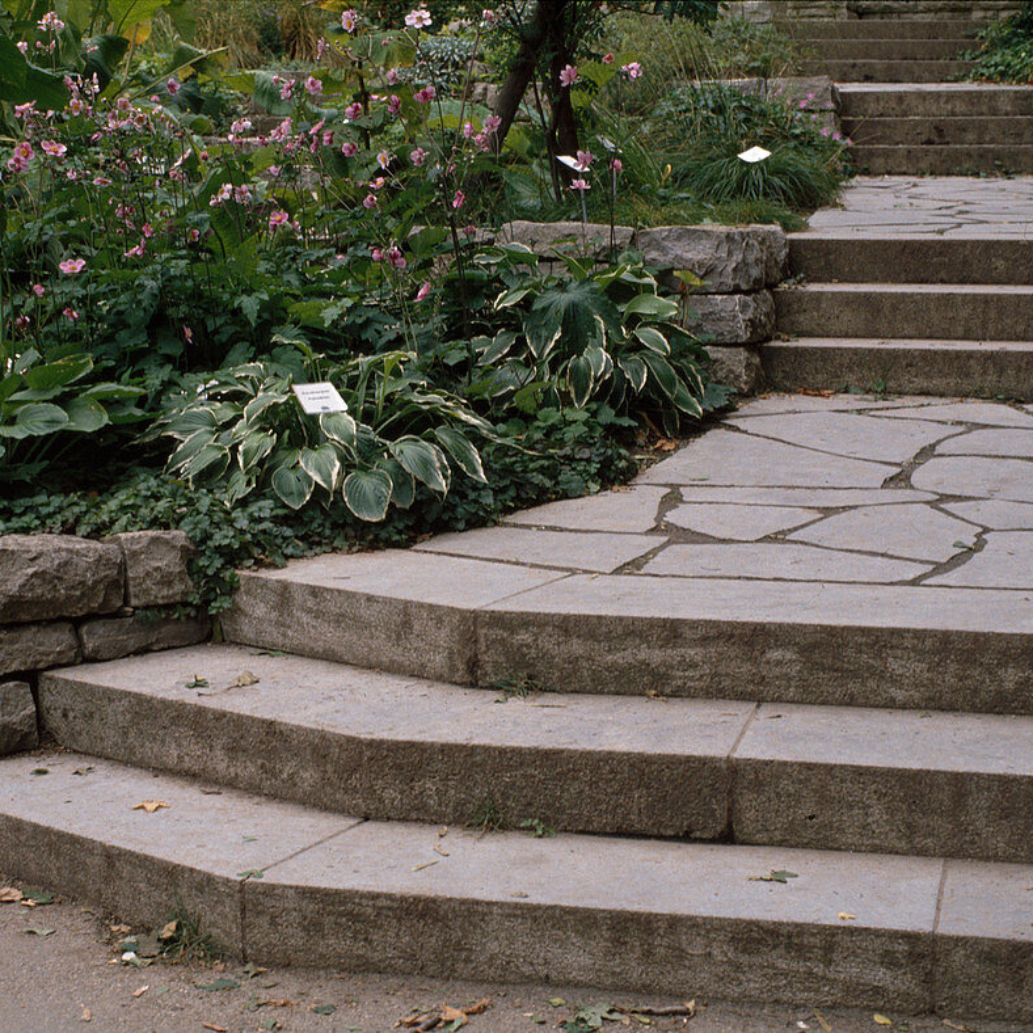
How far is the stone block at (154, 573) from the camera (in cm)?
360.4
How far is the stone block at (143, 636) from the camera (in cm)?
362.1
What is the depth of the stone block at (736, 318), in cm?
507.4
